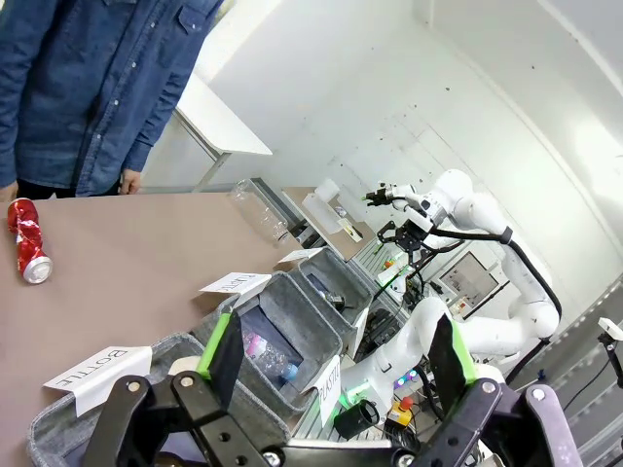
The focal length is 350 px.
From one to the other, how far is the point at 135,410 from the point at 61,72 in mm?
638

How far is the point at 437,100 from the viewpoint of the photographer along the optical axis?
262.4cm

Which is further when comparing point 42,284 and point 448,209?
point 448,209

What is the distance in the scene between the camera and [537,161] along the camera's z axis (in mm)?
2472

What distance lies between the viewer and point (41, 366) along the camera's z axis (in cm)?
32.8

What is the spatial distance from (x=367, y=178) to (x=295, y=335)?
2265 millimetres

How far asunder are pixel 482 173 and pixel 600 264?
1449mm

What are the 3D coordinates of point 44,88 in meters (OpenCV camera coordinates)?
(-0.486, -0.291, 0.437)

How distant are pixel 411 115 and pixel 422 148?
29.8 centimetres

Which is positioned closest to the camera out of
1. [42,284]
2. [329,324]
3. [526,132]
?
[42,284]

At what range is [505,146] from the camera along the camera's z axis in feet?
8.303

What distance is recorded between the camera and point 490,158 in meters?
2.586

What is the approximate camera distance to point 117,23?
1.443 feet

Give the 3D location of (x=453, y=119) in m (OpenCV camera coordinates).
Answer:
(1.107, -1.095, 2.614)

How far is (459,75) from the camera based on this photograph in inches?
99.63

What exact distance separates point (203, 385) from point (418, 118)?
296.6cm

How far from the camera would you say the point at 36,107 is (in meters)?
0.454

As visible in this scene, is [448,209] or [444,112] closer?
[448,209]

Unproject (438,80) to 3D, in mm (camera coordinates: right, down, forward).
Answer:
(1003, -1439, 2590)

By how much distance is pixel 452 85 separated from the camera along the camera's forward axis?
8.421 feet

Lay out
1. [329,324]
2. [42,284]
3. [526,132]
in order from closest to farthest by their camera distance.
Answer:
[42,284] < [329,324] < [526,132]

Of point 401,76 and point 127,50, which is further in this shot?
point 401,76

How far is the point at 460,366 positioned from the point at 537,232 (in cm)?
309.0
